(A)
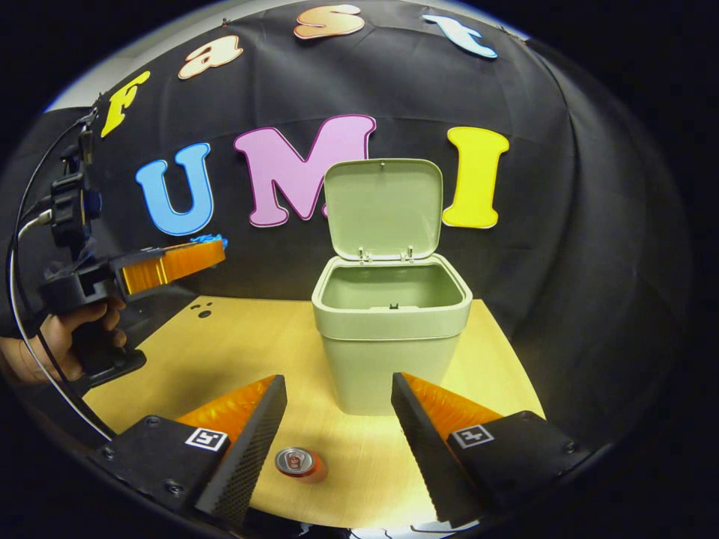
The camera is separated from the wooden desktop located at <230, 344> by 23.9 inches.
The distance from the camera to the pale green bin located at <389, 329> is 10.7 inches.
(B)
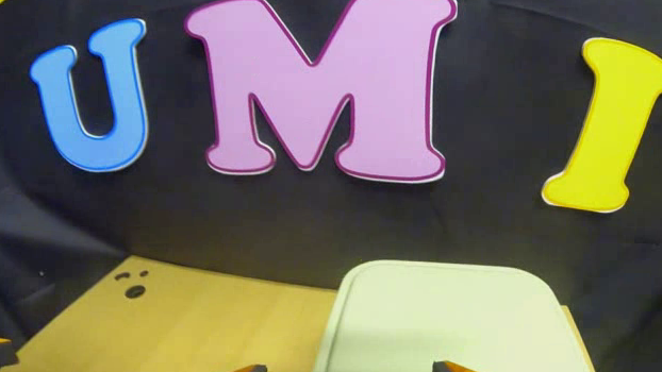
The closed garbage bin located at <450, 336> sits 9.2 inches from the camera.
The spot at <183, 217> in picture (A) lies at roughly 23.7 inches from the camera.
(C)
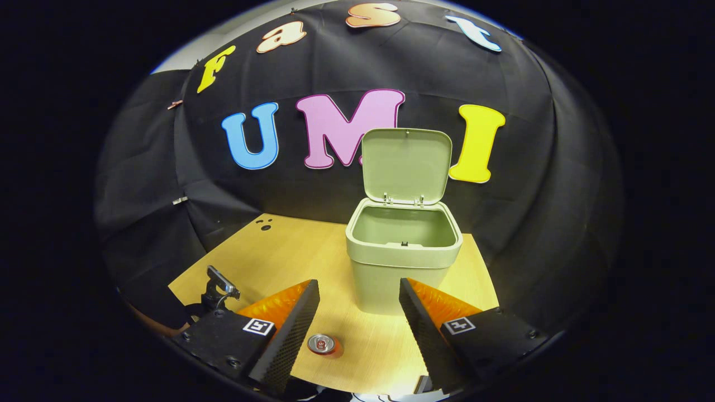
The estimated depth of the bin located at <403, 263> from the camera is 10.8 inches.
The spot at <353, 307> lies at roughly 17.1 inches from the camera.
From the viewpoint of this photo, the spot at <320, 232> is 32.2 inches away.
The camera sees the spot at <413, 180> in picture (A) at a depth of 14.4 inches.
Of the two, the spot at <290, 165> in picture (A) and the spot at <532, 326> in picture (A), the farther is the spot at <532, 326> in picture (A).
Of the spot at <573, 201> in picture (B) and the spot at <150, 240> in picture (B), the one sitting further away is the spot at <150, 240> in picture (B).
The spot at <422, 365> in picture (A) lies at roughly 11.8 inches from the camera.
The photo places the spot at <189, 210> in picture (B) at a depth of 25.0 inches.
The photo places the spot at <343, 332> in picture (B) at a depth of 9.7 inches.
